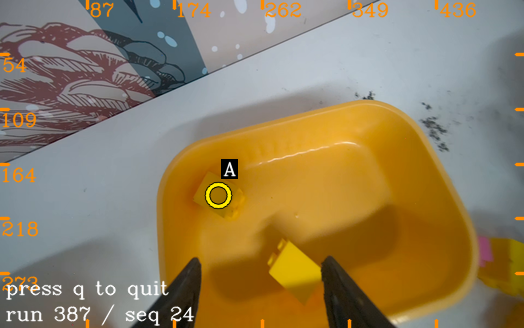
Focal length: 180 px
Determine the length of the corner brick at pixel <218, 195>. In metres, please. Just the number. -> 0.044
